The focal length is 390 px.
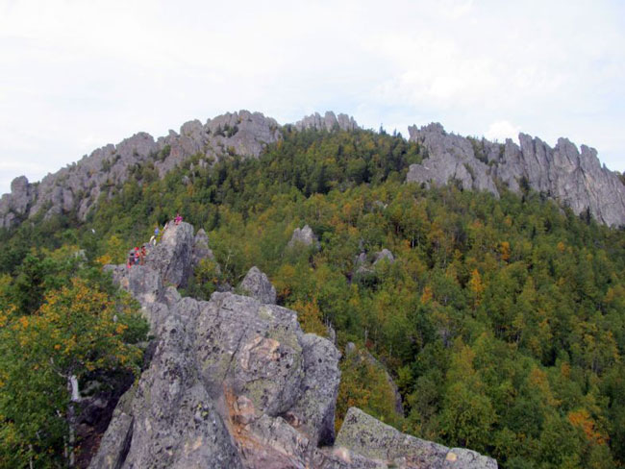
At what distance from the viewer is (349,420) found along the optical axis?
13922mm

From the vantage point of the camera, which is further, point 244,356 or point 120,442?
point 244,356

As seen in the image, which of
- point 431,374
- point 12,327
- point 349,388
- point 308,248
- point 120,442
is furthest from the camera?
point 308,248

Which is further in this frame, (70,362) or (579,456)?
(579,456)

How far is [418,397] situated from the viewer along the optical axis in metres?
36.0

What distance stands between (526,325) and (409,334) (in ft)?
78.7

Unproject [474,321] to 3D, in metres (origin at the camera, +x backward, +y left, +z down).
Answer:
(-53.38, -22.11, 11.88)

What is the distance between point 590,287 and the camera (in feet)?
229

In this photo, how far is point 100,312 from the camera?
13484mm

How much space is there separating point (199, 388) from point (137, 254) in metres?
25.8

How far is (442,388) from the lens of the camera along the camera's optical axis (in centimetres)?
3856

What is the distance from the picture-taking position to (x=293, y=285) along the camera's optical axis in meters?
51.1

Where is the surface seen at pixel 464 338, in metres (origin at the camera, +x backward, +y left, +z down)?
(-50.38, -19.63, 13.44)

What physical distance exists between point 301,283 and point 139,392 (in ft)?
128

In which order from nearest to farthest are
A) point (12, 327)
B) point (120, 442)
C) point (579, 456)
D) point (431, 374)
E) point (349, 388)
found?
point (120, 442) → point (12, 327) → point (349, 388) → point (579, 456) → point (431, 374)

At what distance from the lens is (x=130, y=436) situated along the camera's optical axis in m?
11.4

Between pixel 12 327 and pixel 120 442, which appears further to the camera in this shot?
pixel 12 327

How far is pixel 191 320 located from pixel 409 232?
6765 cm

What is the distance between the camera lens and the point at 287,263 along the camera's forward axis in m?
61.0

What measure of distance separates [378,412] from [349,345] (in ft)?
27.8

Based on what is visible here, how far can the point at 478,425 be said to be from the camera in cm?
3234

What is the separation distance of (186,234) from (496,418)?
33939 mm

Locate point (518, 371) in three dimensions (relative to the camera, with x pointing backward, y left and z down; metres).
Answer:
(-43.56, -22.97, 15.26)
